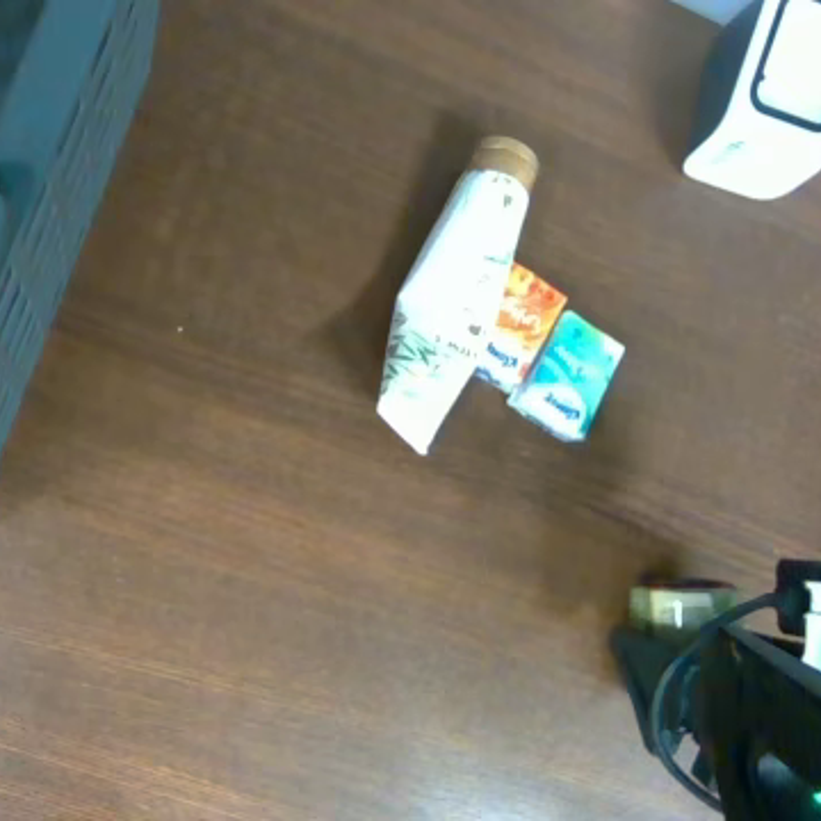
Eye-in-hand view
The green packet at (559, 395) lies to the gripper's right.
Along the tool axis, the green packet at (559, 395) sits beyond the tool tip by thirty-seven centimetres.
